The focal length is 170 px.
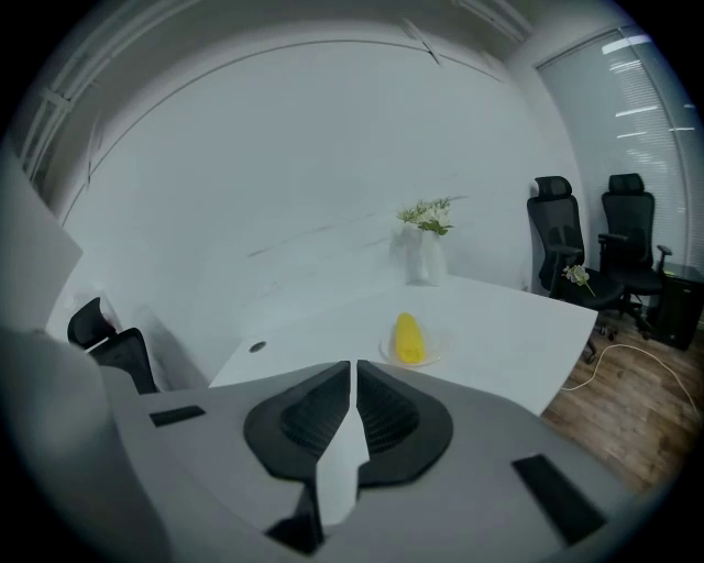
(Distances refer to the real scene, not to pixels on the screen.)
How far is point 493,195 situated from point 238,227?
137.4cm

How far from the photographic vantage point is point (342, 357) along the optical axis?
385 mm

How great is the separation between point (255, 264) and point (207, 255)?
0.782ft

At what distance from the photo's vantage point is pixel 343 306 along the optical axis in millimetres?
716

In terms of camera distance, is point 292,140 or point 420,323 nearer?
point 420,323

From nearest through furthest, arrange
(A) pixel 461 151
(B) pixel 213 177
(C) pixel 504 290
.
(C) pixel 504 290 → (B) pixel 213 177 → (A) pixel 461 151

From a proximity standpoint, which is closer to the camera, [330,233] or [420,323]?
[420,323]

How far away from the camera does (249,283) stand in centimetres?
64.2

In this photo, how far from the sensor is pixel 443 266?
59.9 cm

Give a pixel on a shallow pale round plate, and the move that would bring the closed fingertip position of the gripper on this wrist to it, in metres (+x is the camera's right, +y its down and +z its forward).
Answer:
(431, 355), offset (0.169, 0.099, 0.195)

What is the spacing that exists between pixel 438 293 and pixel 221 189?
38.01 inches

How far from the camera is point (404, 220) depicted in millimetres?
580

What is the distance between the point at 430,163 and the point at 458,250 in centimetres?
46.5

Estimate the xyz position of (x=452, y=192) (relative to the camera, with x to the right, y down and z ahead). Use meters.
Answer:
(0.517, -0.453, 0.717)

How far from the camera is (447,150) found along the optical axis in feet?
2.20

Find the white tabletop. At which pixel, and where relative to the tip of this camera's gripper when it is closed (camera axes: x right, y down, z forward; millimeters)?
(501, 324), offset (346, 47, 189)

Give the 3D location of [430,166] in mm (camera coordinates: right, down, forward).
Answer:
(385, -563, 675)

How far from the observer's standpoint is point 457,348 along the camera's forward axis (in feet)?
0.96

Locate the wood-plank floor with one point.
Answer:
(627,397)

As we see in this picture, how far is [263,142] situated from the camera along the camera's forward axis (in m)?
0.53
